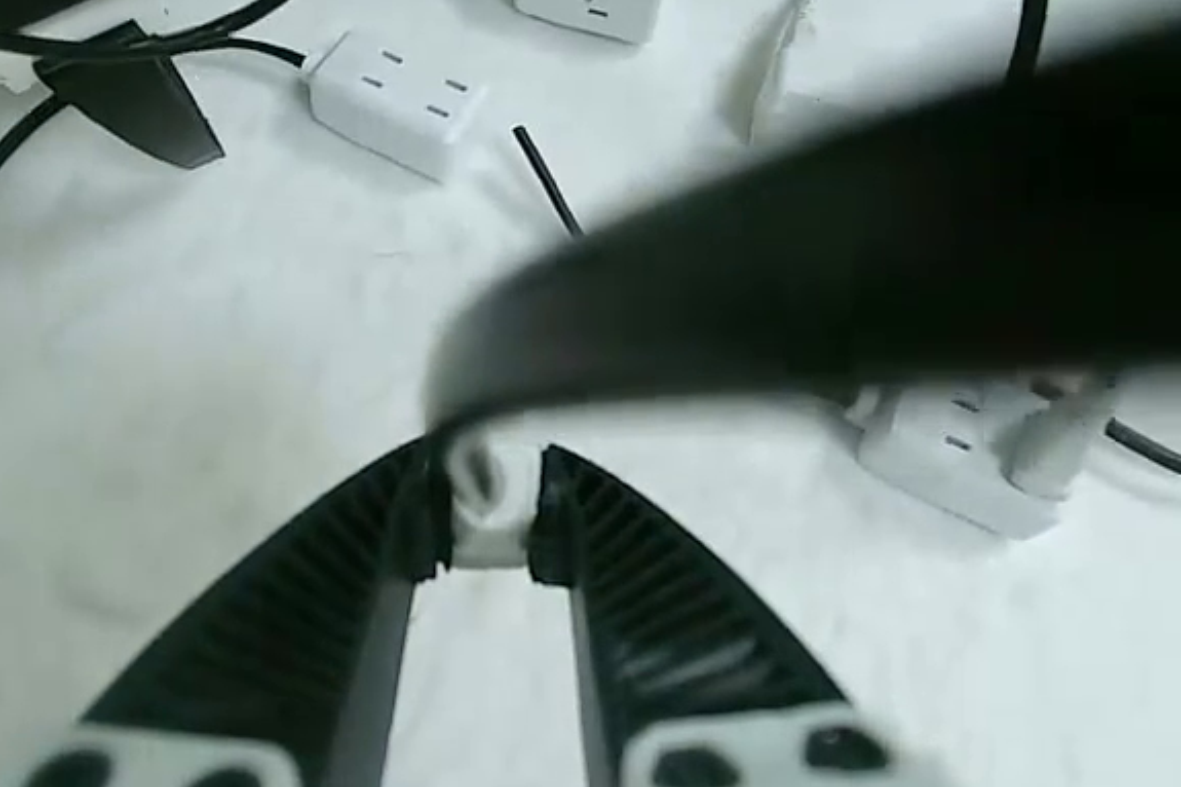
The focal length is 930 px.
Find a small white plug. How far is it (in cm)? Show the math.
Location: (393, 101)
Edge pixels: (313, 61), (464, 132)
Apparent span = √((464 − 313)² + (132 − 61)²) = 167 px
Physical span ≈ 5.1 cm
Distance = focal length × physical span / apparent span = 930 × 5.1 / 167 = 28.4 cm
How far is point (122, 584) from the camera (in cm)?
22.4
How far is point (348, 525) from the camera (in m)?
0.112
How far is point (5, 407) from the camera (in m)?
0.243
